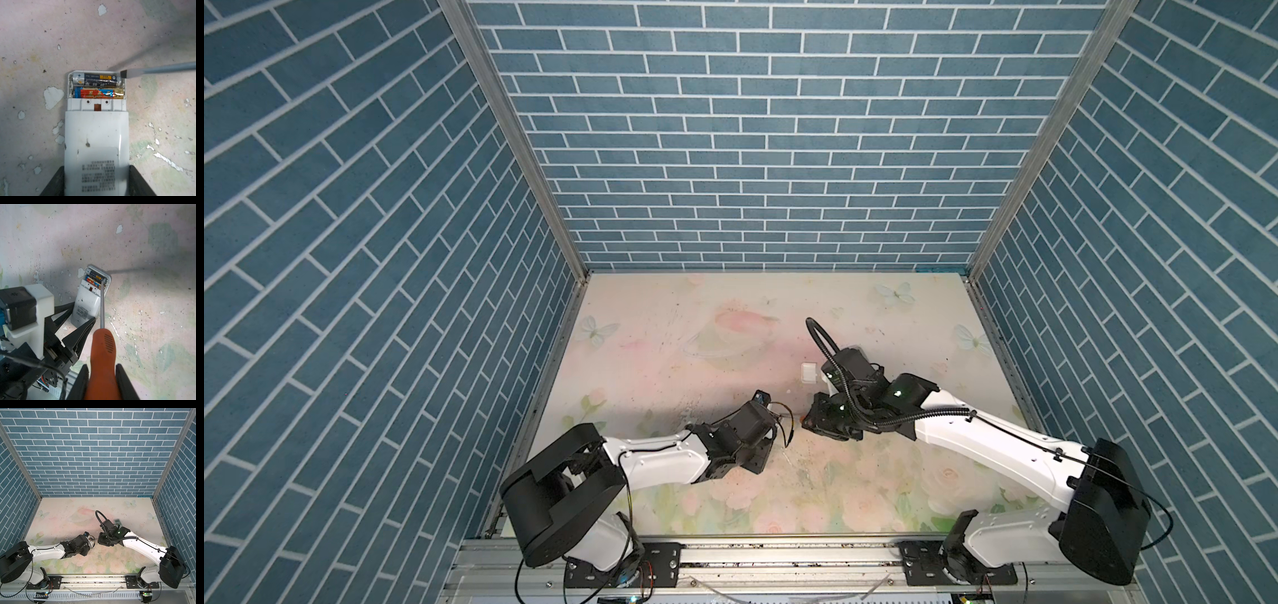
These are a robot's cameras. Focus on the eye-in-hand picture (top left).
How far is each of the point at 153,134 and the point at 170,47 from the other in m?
0.09

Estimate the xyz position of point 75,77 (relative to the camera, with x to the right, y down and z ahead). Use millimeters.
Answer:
(-19, -16, 97)

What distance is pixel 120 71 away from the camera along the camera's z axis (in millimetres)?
112

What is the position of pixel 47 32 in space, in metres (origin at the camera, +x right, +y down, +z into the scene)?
(-0.050, -0.060, 0.114)

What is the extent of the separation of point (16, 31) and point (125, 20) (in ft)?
0.36

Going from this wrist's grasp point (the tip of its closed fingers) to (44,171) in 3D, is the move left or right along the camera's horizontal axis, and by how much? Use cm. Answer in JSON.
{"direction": "left", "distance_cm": 4.5}

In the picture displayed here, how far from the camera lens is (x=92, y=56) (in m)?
0.11

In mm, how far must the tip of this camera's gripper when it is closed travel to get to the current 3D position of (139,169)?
43

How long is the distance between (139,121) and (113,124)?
3.4 centimetres

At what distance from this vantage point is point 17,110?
0.10m

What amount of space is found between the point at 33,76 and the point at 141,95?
0.11 metres

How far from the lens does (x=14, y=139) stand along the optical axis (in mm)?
94

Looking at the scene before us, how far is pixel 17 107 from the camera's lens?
0.324 feet

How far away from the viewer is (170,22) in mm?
129

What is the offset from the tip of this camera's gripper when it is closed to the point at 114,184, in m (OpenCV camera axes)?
(0.015, 0.004, -0.009)

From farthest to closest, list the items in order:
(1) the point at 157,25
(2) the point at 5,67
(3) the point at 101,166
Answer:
(1) the point at 157,25 → (2) the point at 5,67 → (3) the point at 101,166

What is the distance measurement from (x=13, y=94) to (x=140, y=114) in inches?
4.76

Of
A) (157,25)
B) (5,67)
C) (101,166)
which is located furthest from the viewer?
(157,25)

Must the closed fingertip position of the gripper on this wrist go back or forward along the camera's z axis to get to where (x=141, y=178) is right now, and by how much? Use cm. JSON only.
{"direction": "back", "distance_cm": 1.7}

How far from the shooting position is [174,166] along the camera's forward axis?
0.339 feet

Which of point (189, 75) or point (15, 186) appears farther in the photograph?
point (189, 75)

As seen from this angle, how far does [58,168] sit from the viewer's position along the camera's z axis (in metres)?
0.09

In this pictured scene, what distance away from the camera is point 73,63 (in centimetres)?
11.1

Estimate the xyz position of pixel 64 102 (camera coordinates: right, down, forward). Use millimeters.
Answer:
(-32, 4, 104)

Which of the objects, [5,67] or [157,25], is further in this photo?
[157,25]

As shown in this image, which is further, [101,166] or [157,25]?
[157,25]

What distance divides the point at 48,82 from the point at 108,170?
0.09 metres
